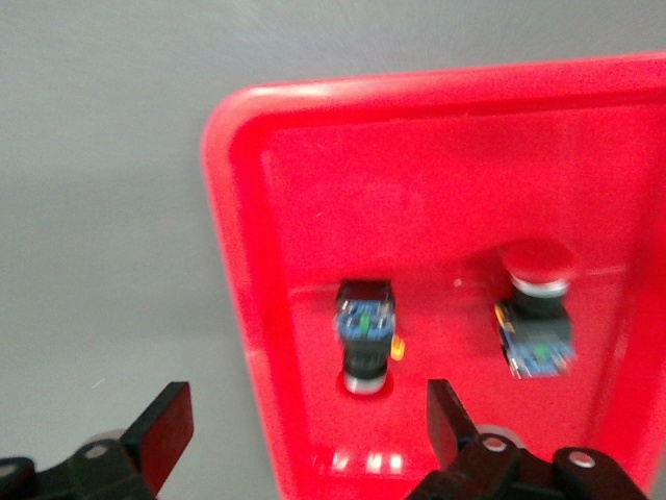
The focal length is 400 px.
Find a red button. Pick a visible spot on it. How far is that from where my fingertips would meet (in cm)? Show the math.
Where the fingertips would meet: pixel (310, 407), depth ≈ 16.4 cm
Red button: pixel (535, 260), depth ≈ 22.3 cm
Forward = object depth - fingertip depth = 22.3 - 16.4 = 5.9 cm
Right of the fingertips ≈ 12.1 cm
Down from the fingertips ≈ -5.9 cm
Total distance = √(forward² + right² + down²) = √(5.9² + 12.1² + (-5.9)²) = 14.7 cm
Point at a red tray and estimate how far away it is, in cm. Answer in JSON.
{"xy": [399, 177], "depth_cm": 22.2}
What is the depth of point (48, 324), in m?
0.30
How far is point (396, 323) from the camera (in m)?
0.26
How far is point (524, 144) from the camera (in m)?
0.21
